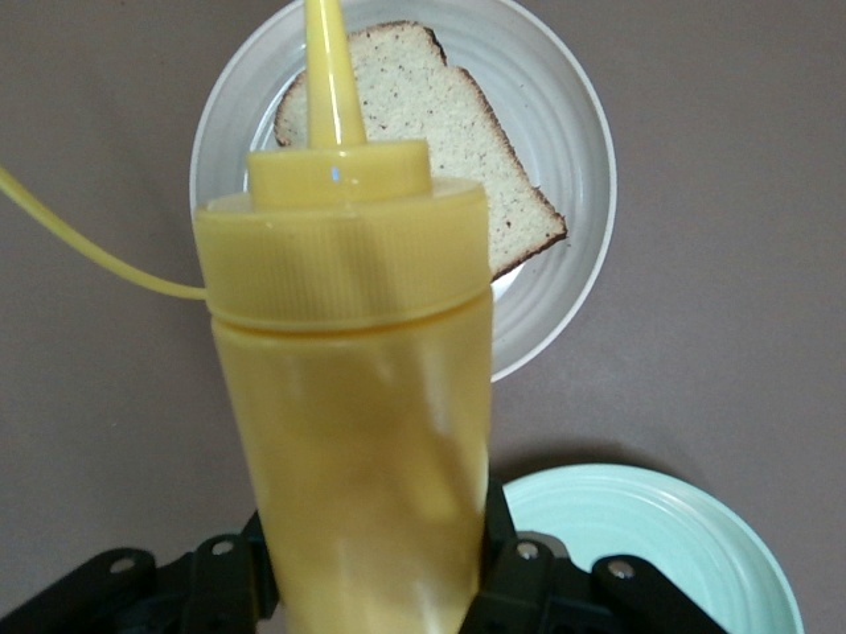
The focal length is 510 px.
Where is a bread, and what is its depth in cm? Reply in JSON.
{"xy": [415, 98], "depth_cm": 24.4}
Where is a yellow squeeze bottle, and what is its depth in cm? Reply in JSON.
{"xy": [348, 274], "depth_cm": 7.9}
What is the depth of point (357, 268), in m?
0.079
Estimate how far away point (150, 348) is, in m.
0.270
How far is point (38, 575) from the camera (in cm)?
27.8
